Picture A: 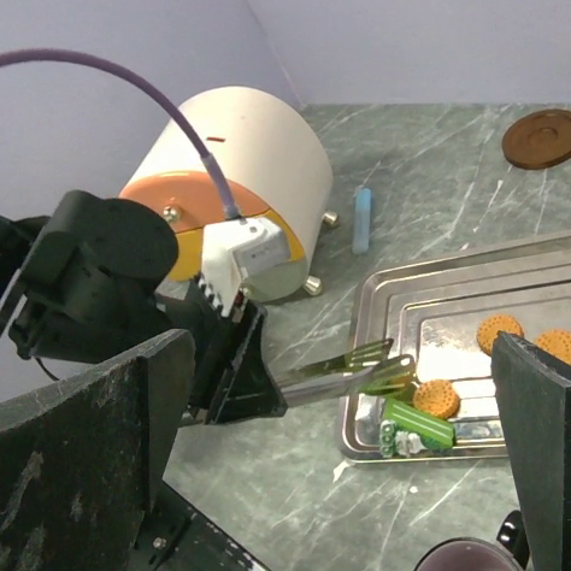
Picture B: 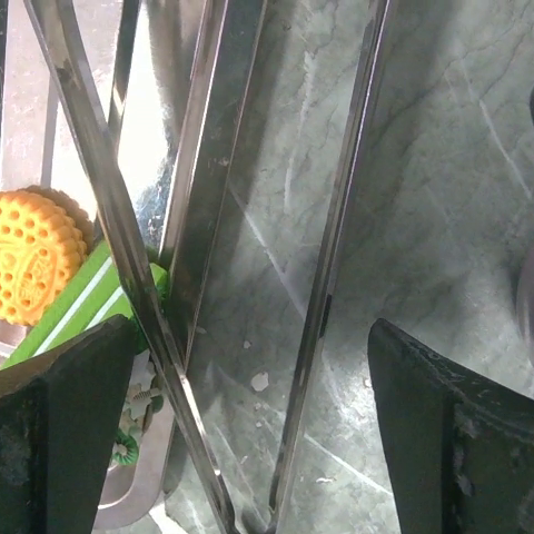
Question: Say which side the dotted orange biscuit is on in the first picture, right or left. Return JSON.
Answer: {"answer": "right"}

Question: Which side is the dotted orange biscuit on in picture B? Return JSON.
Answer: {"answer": "left"}

